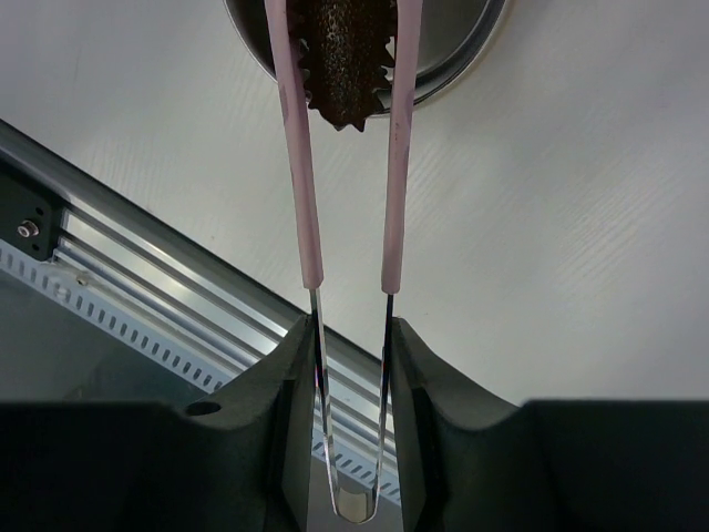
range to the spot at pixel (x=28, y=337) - 428 millimeters
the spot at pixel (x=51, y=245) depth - 338 millimeters
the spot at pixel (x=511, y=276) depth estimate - 265 millimeters
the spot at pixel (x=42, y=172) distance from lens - 304 millimeters
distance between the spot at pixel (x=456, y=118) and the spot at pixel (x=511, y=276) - 102 millimeters
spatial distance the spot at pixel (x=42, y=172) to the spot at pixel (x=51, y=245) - 63 millimeters
